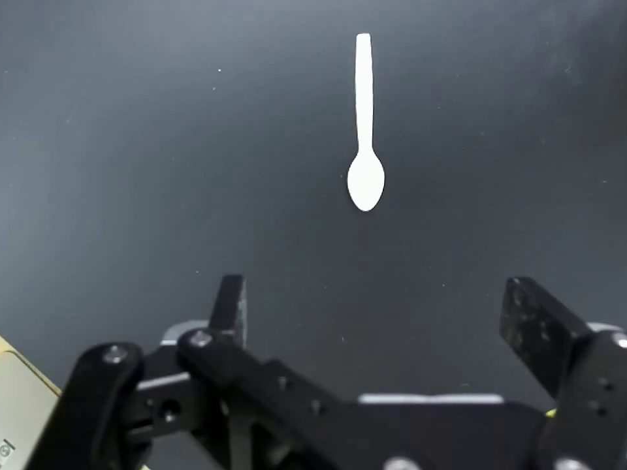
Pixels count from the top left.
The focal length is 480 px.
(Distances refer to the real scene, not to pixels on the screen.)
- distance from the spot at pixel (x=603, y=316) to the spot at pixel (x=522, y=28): 28.5cm
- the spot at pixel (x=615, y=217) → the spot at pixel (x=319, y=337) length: 29.3cm
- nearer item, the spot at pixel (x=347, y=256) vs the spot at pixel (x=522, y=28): The spot at pixel (x=522, y=28)
